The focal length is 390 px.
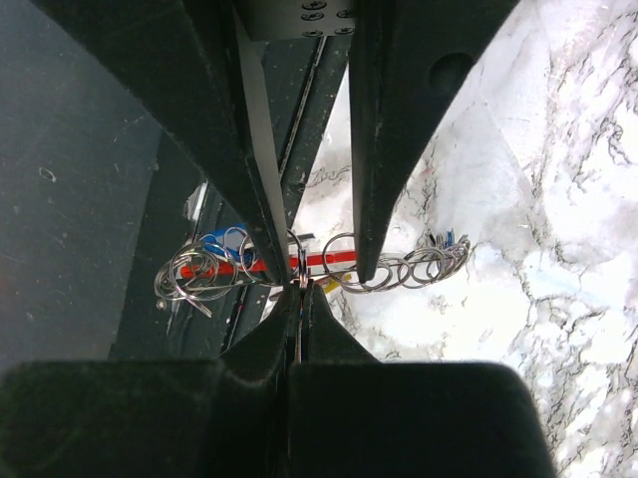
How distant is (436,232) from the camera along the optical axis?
1.021 feet

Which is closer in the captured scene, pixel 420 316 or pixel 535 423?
pixel 535 423

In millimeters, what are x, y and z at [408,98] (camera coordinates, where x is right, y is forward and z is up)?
(16, 73, 27)

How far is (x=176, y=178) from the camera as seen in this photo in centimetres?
37.6

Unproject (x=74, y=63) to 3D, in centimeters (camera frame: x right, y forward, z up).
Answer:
(-25.5, 39.8, 18.3)

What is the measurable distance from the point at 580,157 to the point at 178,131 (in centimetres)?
29.3

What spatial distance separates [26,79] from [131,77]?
0.482 m

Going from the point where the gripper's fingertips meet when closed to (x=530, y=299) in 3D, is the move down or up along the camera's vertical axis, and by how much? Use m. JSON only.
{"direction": "down", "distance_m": 0.025}

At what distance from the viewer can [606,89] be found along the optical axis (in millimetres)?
266

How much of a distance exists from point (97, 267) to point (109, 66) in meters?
0.417

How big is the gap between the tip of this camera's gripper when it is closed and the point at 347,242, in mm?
188

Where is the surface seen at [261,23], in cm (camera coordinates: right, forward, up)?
(-1.7, 10.9, 6.1)

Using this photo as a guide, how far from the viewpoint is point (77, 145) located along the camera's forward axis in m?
0.409

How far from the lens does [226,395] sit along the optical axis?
0.139ft

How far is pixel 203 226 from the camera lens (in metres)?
0.375

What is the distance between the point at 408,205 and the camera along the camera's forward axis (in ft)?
1.035

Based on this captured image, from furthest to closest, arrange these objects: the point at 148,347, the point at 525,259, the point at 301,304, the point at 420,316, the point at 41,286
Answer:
the point at 41,286 → the point at 148,347 → the point at 420,316 → the point at 525,259 → the point at 301,304

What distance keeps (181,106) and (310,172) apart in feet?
0.887

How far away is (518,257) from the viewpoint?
295mm

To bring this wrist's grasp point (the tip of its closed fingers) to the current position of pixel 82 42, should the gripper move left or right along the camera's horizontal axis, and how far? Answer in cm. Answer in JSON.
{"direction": "left", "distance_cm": 3.0}

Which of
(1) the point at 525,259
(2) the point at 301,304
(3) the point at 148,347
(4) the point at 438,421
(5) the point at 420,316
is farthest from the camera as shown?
(3) the point at 148,347

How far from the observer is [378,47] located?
0.222 feet

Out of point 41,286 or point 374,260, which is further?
point 41,286

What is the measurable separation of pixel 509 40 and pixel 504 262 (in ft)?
0.534

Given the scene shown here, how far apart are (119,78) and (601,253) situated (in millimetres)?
319

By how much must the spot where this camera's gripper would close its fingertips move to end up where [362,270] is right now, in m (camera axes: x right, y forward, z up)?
(0.019, -0.021, 0.010)

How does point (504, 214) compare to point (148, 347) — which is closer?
point (504, 214)
